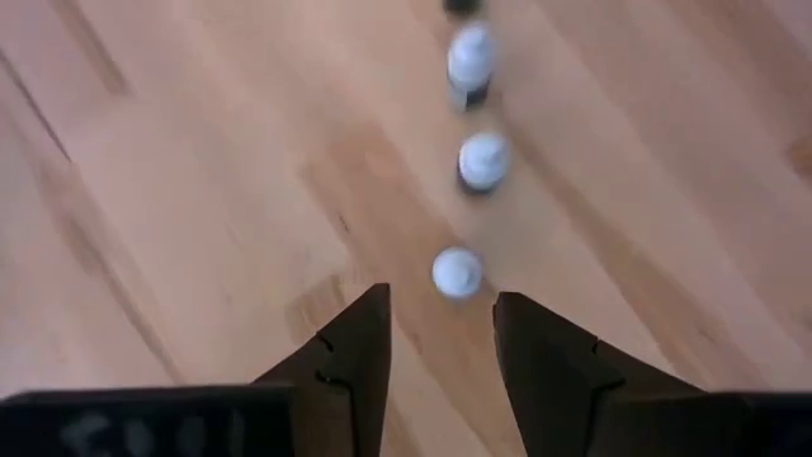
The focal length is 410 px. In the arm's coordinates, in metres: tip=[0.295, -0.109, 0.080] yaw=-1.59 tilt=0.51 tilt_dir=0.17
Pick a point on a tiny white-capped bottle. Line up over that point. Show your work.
Tiny white-capped bottle: at (458, 267)
Going straight down, the gripper lands at: (448, 301)
Error right in the image ≈ 0.003 m
Error up in the image ≈ 0.012 m
Image right, in the arm's axes = (cos(yaw), sin(yaw)) = (cos(-1.59), sin(-1.59)) = (-0.019, -1.000)
Image up, in the arm's axes = (-sin(yaw), cos(yaw)) = (1.000, -0.019)
Move = error right × image right + error up × image up = 0.003 × (-0.019, -1.000) + 0.012 × (1.000, -0.019) = (0.012, -0.003) m
New position = tip + move = (0.295, -0.109) + (0.012, -0.003) = (0.307, -0.112) m
Distance to move = √(0.012² + (-0.003)²) = 0.012 m
Lined up before moving (within 0.02 m)? 0.012 < 0.02, so yes
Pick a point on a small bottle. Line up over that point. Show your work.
Small bottle: at (472, 51)
Going straight down, the gripper lands at: (448, 301)
Error right in the image ≈ 0.009 m
Error up in the image ≈ 0.088 m
Image right, in the arm's axes = (cos(yaw), sin(yaw)) = (cos(-1.59), sin(-1.59)) = (-0.019, -1.000)
Image up, in the arm's axes = (-sin(yaw), cos(yaw)) = (1.000, -0.019)
Move = error right × image right + error up × image up = 0.009 × (-0.019, -1.000) + 0.088 × (1.000, -0.019) = (0.088, -0.011) m
New position = tip + move = (0.295, -0.109) + (0.088, -0.011) = (0.383, -0.120) m
Distance to move = √(0.088² + (-0.011)²) = 0.089 m
Lined up before moving (within 0.02 m)? 0.089 ≥ 0.02, so no
